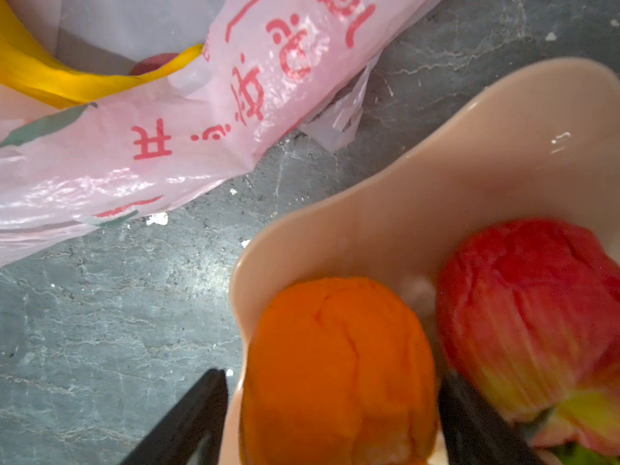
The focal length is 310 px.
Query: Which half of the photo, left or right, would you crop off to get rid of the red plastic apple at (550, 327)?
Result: right
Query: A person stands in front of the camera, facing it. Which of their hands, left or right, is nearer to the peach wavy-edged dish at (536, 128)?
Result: left
